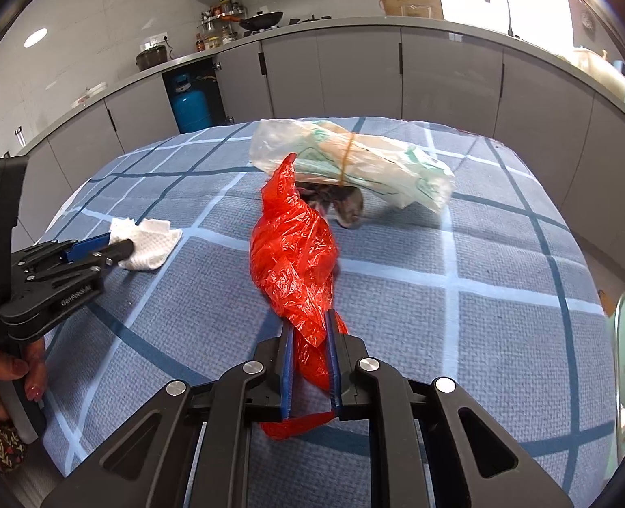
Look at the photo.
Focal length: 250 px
When you look at this picture and think about how far things are from the camera, which would you say is nearer, the crumpled red plastic bag at <293, 250> or the crumpled patterned wrapper at <346, 205>? That's the crumpled red plastic bag.
What distance separates the crumpled red plastic bag at <293, 250> from the surface at <289, 48>, in centimeters? About 139.6 centimetres apart.
Say how far the towel at <151, 250> is from the crumpled patterned wrapper at <346, 205>. In centimeters, please. Just about 16.5 centimetres.
So how far away from us is the towel at <151, 250> in this picture, in centimeters? Depth: 18.3 centimetres.
Please estimate how far the surface at <298, 44> lies from the surface at <447, 135>. In centimeters, please. ~114.2 centimetres
Is the surface at <447, 135> nearer to the camera than the surface at <363, 137>, or the other way round? Pretty sure it's the surface at <363, 137>.
Compared to the surface at <289, 48>, how much farther from the lens is the surface at <257, 115>, in centimeters? by 46.4 centimetres
Work out how far the surface at <219, 371> is from the surface at <257, 115>. In centimeters, please. I'd say 169.4 centimetres.
